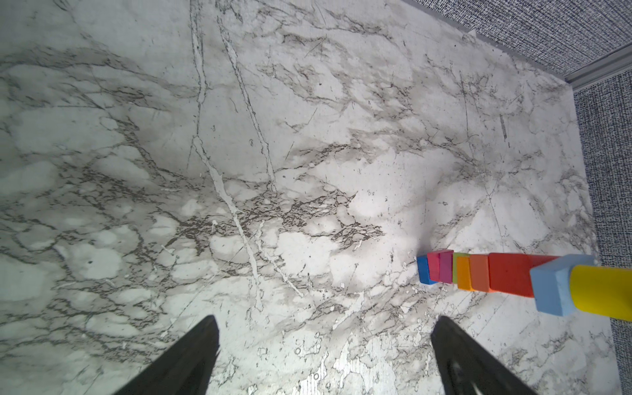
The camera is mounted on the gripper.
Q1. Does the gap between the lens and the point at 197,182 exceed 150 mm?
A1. yes

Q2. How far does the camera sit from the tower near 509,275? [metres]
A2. 0.175

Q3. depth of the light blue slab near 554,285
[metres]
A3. 0.151

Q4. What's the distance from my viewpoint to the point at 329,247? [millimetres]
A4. 234

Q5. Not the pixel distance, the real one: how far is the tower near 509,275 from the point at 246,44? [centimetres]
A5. 31.0

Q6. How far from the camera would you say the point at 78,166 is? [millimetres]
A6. 165

